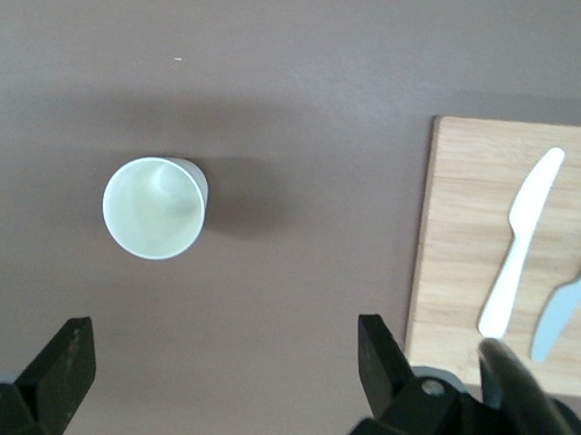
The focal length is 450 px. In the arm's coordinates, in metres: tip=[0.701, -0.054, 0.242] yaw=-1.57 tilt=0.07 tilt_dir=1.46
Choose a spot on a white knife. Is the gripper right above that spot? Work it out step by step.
White knife: at (528, 203)
Where the gripper would land: (260, 197)
Gap right in the image ≈ 0.226 m
Gap up in the image ≈ -0.001 m
Image right, in the arm's axes = (cos(yaw), sin(yaw)) = (cos(-1.57), sin(-1.57)) = (0.001, -1.000)
Image up, in the arm's axes = (-sin(yaw), cos(yaw)) = (1.000, 0.001)
Move = gap right × image right + gap up × image up = 0.226 × (0.001, -1.000) + (-0.001) × (1.000, 0.001) = (-0.001, -0.226) m
New position = tip + move = (0.701, -0.054) + (-0.001, -0.226) = (0.700, -0.280) m
Distance to move = √((-0.001)² + (-0.226)²) = 0.226 m
Lined up (within 0.02 m)? 0.226 ≥ 0.02, so no
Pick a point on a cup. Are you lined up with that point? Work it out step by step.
Cup: at (155, 197)
Where the gripper would land: (260, 197)
Gap right in the image ≈ -0.092 m
Gap up in the image ≈ 0.001 m
Image right, in the arm's axes = (cos(yaw), sin(yaw)) = (cos(-1.57), sin(-1.57)) = (0.001, -1.000)
Image up, in the arm's axes = (-sin(yaw), cos(yaw)) = (1.000, 0.001)
Move = gap right × image right + gap up × image up = -0.092 × (0.001, -1.000) + 0.001 × (1.000, 0.001) = (0.001, 0.092) m
New position = tip + move = (0.701, -0.054) + (0.001, 0.092) = (0.702, 0.038) m
Distance to move = √(0.001² + 0.092²) = 0.092 m
Lined up (within 0.02 m)? 0.092 ≥ 0.02, so no
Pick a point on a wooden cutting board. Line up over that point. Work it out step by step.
Wooden cutting board: at (482, 160)
Where the gripper would land: (260, 197)
Gap right in the image ≈ 0.187 m
Gap up in the image ≈ 0.035 m
Image right, in the arm's axes = (cos(yaw), sin(yaw)) = (cos(-1.57), sin(-1.57)) = (0.001, -1.000)
Image up, in the arm's axes = (-sin(yaw), cos(yaw)) = (1.000, 0.001)
Move = gap right × image right + gap up × image up = 0.187 × (0.001, -1.000) + 0.035 × (1.000, 0.001) = (0.035, -0.187) m
New position = tip + move = (0.701, -0.054) + (0.035, -0.187) = (0.736, -0.241) m
Distance to move = √(0.035² + (-0.187)²) = 0.190 m
Lined up already (within 0.02 m)? 0.190 ≥ 0.02, so no
